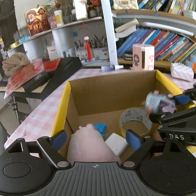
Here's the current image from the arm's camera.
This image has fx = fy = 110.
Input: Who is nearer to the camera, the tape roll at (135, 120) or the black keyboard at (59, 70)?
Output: tape roll
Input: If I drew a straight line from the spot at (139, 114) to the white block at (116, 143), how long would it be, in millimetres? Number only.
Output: 99
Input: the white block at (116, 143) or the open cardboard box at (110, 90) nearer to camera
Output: white block
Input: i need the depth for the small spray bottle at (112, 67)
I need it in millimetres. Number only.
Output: 564
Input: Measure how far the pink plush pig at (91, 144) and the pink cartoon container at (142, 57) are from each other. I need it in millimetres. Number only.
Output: 319
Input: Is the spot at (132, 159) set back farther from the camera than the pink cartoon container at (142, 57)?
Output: no
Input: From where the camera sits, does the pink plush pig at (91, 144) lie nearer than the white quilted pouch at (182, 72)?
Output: yes
